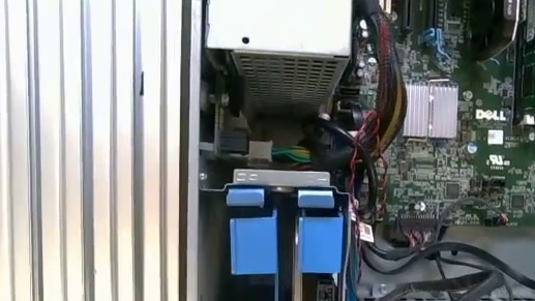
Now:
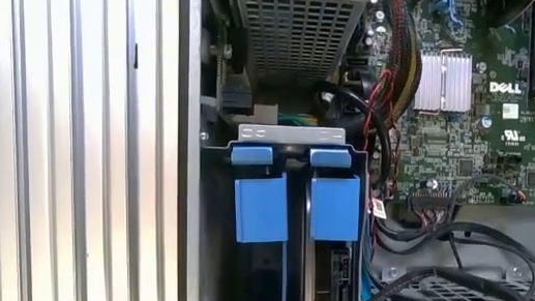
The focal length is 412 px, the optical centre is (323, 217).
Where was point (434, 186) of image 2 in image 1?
[422, 208]
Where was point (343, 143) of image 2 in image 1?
[327, 185]
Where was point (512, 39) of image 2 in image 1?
[497, 70]
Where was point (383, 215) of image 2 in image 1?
[371, 239]
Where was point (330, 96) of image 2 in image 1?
[321, 128]
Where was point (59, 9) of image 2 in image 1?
[70, 42]
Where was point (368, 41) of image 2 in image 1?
[360, 73]
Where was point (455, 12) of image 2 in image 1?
[443, 45]
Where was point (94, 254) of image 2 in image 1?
[102, 271]
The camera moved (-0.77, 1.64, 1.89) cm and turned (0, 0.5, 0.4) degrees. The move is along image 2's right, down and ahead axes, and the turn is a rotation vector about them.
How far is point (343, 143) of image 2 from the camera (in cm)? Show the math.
Same point in image 1: (327, 185)
Lens distortion: small
Without the rotation = (327, 185) rotated by (0, -0.5, -0.4) degrees = (323, 185)
Parallax in y = 185 - 143 = 42 px
Pixels from centre = 185 - 217 = -32 px
Depth = (focal length * move down - pixels from centre * move ahead) / parallax = (412 * 1.64 - (-32) * 1.89) / 42 = (675.68 - (-60.48)) / 42 = 736.16 / 42 = 17.5 cm
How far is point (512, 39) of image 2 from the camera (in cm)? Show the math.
Same point in image 1: (497, 70)
Lens distortion: small
Without the rotation = (497, 70) rotated by (0, -0.5, -0.4) degrees = (492, 69)
Parallax in y = 69 - 39 = 30 px
Pixels from centre = 69 - 217 = -148 px
Depth = (focal length * move down - pixels from centre * move ahead) / parallax = (412 * 1.64 - (-148) * 1.89) / 30 = (675.68 - (-279.72)) / 30 = 955.4 / 30 = 31.8 cm
